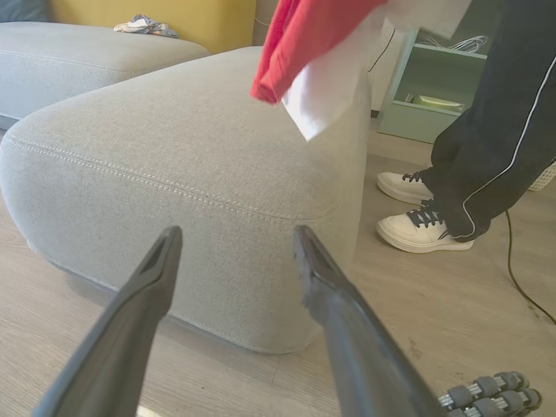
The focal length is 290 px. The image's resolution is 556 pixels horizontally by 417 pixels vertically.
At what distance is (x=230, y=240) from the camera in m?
0.323

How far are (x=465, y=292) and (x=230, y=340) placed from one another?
0.633 metres

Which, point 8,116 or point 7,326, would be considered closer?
point 7,326

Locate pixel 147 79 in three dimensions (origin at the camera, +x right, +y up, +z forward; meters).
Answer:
(-0.268, 0.267, 0.552)

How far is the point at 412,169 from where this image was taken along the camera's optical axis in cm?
128.7

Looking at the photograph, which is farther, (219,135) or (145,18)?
(145,18)

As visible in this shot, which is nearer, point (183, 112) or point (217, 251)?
point (217, 251)

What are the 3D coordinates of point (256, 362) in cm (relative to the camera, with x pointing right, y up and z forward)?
(-4.0, -27.8, 51.6)

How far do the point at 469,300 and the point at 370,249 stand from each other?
253mm

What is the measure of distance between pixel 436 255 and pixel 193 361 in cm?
71.3

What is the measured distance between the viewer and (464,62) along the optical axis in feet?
4.569

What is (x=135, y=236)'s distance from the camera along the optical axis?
1.170 feet

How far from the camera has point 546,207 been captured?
1175mm

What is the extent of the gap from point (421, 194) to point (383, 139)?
60.7 cm

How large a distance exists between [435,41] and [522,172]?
988 millimetres

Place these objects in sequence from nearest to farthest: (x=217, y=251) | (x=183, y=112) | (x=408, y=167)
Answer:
(x=217, y=251), (x=183, y=112), (x=408, y=167)

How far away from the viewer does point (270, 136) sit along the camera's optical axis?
1.328 feet

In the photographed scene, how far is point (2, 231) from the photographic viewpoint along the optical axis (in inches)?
24.72

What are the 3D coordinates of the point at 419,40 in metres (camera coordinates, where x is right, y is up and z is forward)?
(0.645, 0.770, 1.330)

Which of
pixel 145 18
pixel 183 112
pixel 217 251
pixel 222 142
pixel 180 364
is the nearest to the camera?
pixel 217 251

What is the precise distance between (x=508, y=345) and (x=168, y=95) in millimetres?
862

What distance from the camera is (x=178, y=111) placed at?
1.404 ft

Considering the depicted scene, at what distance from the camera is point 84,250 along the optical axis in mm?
409
